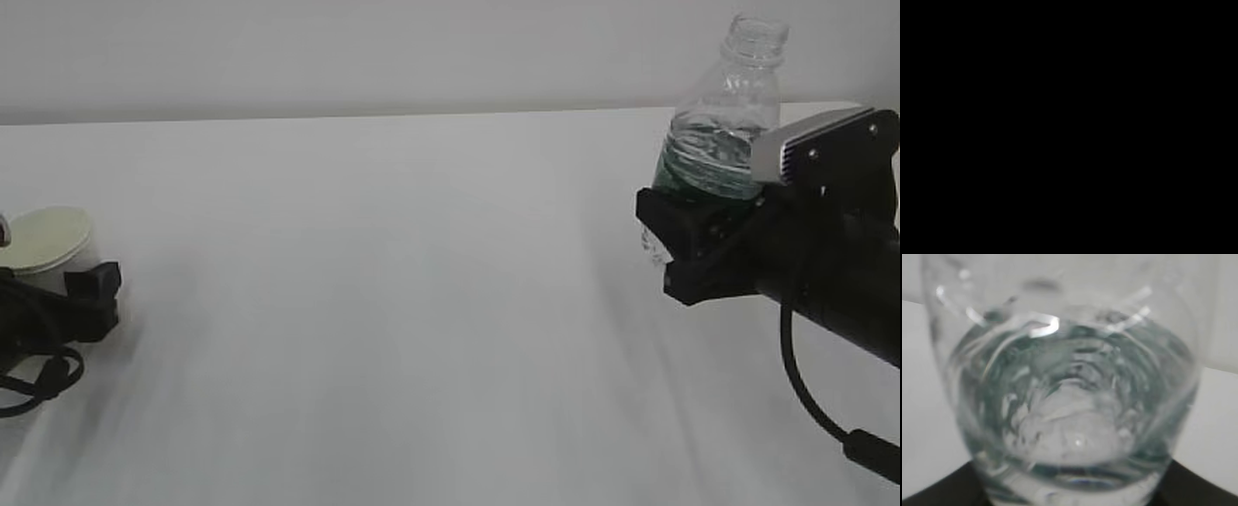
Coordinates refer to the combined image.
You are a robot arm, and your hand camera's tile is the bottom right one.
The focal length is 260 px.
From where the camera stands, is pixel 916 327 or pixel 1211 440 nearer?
pixel 1211 440

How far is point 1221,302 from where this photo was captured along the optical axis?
363mm

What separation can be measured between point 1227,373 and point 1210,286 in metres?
0.14

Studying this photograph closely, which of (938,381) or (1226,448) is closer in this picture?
(1226,448)

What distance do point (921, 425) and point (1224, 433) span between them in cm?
36.0

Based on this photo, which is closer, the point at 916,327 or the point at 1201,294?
the point at 1201,294

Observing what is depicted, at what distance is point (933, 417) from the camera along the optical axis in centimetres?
32.7

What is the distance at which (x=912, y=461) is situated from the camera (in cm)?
27.1

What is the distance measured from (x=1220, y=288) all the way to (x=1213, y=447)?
0.700ft

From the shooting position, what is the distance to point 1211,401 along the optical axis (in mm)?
348

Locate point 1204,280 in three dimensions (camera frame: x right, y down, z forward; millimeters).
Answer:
(182, -123, 354)

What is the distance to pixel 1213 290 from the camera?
0.36 meters

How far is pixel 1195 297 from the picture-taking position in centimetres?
36.7

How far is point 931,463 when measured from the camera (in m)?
0.27

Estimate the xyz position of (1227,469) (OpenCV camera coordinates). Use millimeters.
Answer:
(157, 99, 261)

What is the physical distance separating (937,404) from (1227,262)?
1.385 ft

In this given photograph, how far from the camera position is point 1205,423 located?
0.31m

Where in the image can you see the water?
(1070, 411)
